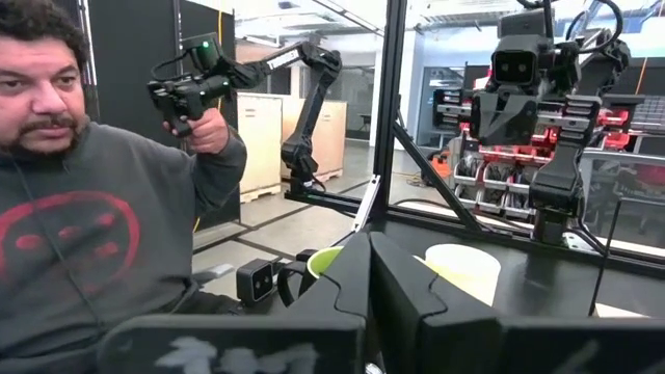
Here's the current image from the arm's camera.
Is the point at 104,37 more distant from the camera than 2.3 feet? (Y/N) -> Y
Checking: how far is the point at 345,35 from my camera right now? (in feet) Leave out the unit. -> 15.1
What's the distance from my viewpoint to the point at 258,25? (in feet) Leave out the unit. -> 15.1
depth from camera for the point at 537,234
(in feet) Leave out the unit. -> 2.2
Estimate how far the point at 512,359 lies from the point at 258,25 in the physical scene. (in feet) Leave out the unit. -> 17.0
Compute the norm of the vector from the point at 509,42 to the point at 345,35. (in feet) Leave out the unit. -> 15.2
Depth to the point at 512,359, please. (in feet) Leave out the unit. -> 0.1
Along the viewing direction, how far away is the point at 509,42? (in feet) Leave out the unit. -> 1.2
